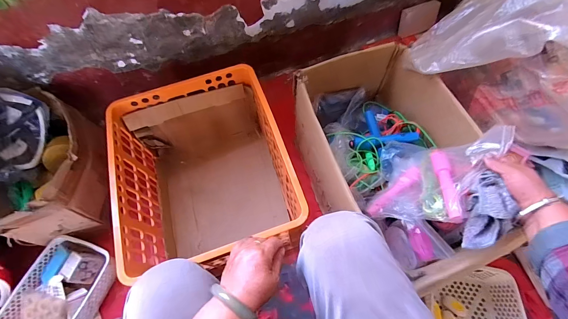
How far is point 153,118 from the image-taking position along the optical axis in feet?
2.547

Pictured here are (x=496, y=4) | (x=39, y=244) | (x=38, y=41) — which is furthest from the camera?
(x=39, y=244)

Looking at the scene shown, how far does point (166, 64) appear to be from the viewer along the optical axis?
0.903 meters

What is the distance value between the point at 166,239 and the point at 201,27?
64.1 cm

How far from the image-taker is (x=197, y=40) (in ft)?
2.877

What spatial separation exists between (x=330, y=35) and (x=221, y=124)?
58.3 centimetres

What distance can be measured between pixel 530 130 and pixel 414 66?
1.136 feet

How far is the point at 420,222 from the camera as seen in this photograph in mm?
615

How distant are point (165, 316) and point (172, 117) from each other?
0.571m

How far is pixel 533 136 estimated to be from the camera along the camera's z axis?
719 mm

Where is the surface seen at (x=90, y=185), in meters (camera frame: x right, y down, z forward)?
(-0.548, 0.073, 0.779)

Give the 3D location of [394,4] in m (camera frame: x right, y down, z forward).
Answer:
(0.433, -0.607, 1.075)

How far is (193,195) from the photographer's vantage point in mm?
889

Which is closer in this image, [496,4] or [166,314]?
[166,314]

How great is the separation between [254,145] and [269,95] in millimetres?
280

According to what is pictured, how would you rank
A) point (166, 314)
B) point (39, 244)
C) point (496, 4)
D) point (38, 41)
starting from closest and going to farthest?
point (166, 314)
point (496, 4)
point (38, 41)
point (39, 244)

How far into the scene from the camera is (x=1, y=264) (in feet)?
2.489

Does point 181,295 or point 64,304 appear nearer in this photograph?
point 181,295

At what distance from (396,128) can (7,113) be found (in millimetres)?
1047

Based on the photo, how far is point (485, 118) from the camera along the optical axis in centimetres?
76.9

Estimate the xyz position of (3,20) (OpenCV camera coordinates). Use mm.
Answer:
(-625, -309, 613)

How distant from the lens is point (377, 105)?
2.790ft
